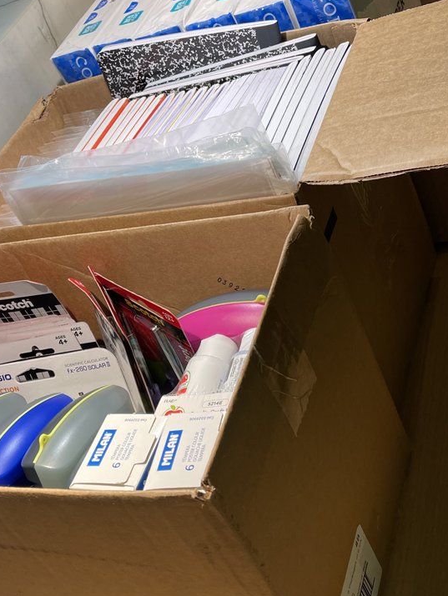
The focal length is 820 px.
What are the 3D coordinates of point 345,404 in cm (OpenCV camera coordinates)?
(12, 11, 83)

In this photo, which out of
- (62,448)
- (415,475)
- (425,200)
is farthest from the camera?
(425,200)

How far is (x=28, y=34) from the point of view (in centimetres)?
132

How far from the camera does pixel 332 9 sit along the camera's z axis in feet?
3.60

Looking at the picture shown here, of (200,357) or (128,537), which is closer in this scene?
(128,537)

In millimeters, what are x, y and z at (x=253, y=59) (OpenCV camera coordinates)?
(41, -337, 1152)

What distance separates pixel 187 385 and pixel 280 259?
0.17 m

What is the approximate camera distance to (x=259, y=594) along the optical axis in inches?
27.3

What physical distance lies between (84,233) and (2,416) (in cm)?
22

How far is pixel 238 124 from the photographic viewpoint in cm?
96

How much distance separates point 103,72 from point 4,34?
0.55ft

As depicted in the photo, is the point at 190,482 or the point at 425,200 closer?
the point at 190,482

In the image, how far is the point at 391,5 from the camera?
1277mm

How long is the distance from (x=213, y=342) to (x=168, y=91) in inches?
19.3

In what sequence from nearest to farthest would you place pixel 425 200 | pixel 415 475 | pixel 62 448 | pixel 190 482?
pixel 190 482 < pixel 62 448 < pixel 415 475 < pixel 425 200

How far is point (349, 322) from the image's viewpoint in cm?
86

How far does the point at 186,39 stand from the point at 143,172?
33 centimetres

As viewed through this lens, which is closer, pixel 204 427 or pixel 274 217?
pixel 204 427

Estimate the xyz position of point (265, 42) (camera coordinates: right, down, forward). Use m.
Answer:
(0.06, -0.36, 1.14)

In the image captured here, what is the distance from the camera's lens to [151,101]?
118 centimetres

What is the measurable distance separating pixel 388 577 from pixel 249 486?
346mm

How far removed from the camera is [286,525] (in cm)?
70

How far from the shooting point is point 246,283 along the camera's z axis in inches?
35.5
